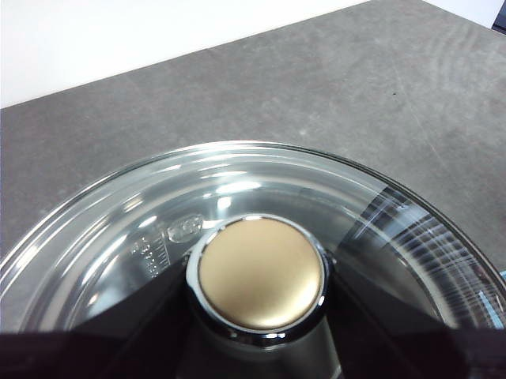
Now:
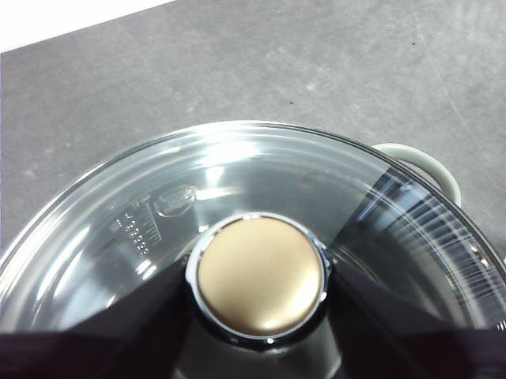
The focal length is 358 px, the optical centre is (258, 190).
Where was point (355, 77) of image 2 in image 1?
[343, 124]
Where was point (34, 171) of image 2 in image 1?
[48, 210]
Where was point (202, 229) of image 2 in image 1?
hidden
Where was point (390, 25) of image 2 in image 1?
[372, 78]
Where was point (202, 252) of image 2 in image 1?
moved
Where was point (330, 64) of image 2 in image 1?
[320, 112]
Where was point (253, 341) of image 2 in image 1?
moved
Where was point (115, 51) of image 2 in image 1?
[124, 102]
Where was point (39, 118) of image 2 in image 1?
[53, 161]
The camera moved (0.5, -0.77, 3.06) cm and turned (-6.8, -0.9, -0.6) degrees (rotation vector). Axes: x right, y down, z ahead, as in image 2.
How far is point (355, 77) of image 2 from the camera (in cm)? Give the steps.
Same point in image 1: (343, 124)
Lens distortion: small
With the camera's turn undone = (343, 124) rotated by (6.8, 0.9, 0.6) degrees = (353, 79)
Disparity in x = 353 - 355 = -2 px, too small to triangulate
Depth ≈ 47.1 cm
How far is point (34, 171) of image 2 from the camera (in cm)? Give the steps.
Same point in image 1: (48, 210)
Lens distortion: small
With the camera's turn undone = (48, 210) rotated by (6.8, 0.9, 0.6) degrees = (55, 165)
Disparity in x = 55 - 34 = 21 px
Pixels from centre = 55 - 258 = -203 px
Depth = (focal length × move right - pixels from centre × move ahead) / disparity = (358 × 0.5 - (-203) × 3.06) / 21 = (179 - (-621.18)) / 21 = 800.18 / 21 = 38.1 cm
